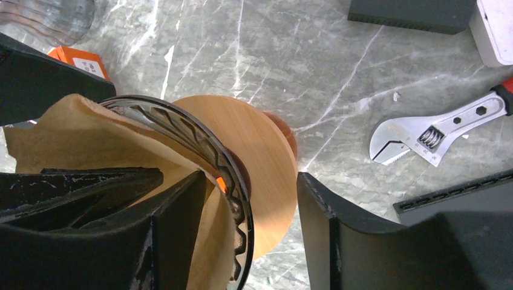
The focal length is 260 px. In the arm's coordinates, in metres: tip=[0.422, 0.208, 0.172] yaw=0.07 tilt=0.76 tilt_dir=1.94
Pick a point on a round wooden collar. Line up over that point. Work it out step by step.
Round wooden collar: at (244, 129)
Where the gripper would land: (260, 168)
Error right in the image ~ -0.009 m
Error up in the image ~ 0.025 m
Image right, in the arm's axes = (cos(yaw), sin(yaw)) = (cos(0.07), sin(0.07)) = (0.998, 0.070)
Image up, in the arm's axes = (-sin(yaw), cos(yaw)) = (-0.070, 0.998)
Move = error right * image right + error up * image up = -0.009 * (0.998, 0.070) + 0.025 * (-0.070, 0.998) = (-0.011, 0.024) m
Goal = tip + move = (0.422, 0.208) + (-0.011, 0.024) = (0.411, 0.232) m
Distance to move = sqrt((-0.011)**2 + 0.024**2) = 0.026 m
Already lined up (within 0.02 m)? 0.026 >= 0.02, so no
